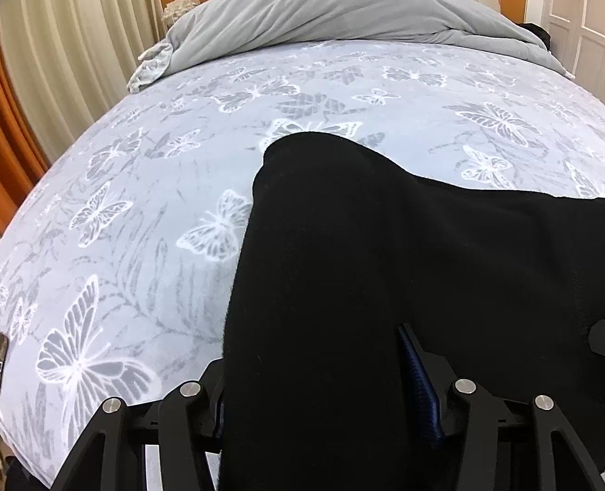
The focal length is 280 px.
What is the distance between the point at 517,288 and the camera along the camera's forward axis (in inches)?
4.54

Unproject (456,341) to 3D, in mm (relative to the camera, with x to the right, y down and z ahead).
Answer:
(69, 43, 110)

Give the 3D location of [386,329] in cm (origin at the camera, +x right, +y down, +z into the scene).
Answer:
(2.8, 2.8, 9.0)

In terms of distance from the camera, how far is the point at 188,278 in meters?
0.196

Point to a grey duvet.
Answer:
(340,9)

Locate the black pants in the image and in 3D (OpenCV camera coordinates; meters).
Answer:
(418, 266), at (0.057, 0.010, 0.131)

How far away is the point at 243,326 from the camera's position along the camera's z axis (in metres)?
0.085

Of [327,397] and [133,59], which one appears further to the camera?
[133,59]

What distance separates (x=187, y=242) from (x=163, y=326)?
74 mm

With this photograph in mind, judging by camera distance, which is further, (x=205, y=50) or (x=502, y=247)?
(x=205, y=50)

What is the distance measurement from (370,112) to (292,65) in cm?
34.2

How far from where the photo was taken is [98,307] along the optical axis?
0.623ft

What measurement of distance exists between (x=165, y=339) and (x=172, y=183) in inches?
7.17

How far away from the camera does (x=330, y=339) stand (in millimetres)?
80

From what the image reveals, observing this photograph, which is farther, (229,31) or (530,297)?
(229,31)

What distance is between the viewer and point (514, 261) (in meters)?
0.125

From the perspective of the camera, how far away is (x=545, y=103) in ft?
1.214

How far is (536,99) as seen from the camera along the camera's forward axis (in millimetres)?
383

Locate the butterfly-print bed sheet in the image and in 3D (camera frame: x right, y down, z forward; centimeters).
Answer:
(152,211), at (-15.1, -3.6, 25.7)

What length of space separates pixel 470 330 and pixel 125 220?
12.20 inches
